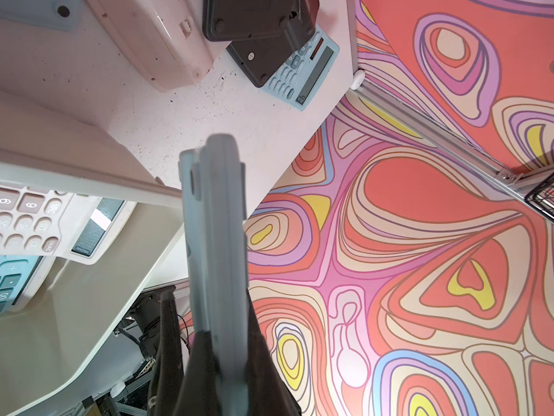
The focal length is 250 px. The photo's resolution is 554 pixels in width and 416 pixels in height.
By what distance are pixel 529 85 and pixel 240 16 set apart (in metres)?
0.463

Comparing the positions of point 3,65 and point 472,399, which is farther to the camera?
point 472,399

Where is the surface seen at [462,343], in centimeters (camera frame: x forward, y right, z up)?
(65.2, 43.9, -30.5)

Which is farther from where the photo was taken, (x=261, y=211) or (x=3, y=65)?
(x=261, y=211)

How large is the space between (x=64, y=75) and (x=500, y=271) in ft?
2.868

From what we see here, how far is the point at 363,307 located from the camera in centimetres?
72.3

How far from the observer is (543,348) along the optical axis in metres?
0.612

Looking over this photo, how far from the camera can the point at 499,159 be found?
63.8 cm

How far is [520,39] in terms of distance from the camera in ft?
1.253

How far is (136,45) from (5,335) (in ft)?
1.132

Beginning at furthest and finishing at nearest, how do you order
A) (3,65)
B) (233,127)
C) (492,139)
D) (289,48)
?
(492,139) > (233,127) > (289,48) > (3,65)

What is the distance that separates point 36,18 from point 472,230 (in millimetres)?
845

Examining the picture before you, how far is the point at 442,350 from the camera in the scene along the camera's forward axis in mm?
662

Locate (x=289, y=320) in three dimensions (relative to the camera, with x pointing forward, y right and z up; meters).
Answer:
(0.783, 0.033, -0.328)

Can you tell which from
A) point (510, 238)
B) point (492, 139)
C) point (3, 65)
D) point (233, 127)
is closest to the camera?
point (3, 65)

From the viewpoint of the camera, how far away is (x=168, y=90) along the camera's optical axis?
291 millimetres

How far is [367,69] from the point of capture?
697mm

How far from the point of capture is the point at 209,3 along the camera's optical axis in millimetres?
228

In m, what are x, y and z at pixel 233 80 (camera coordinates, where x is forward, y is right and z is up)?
(0.372, -0.068, 0.181)

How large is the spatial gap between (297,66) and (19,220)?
423 millimetres

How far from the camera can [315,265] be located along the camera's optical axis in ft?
2.535

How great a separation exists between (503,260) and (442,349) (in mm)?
245

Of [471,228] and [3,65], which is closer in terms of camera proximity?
[3,65]
